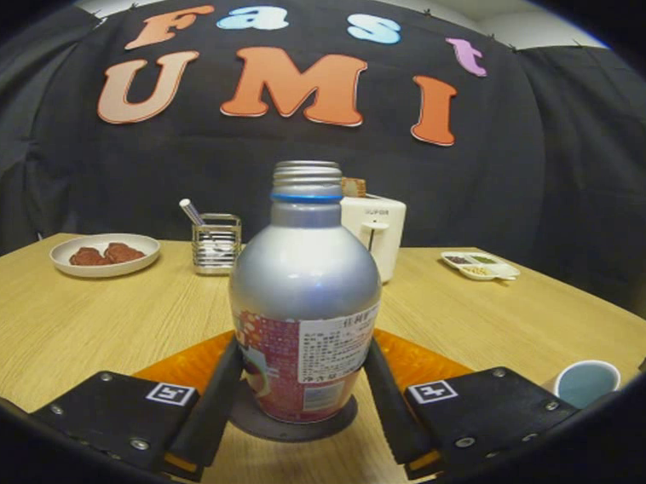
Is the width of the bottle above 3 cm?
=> yes
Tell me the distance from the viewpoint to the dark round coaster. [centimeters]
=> 14.1 cm
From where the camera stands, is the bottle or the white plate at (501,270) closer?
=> the bottle
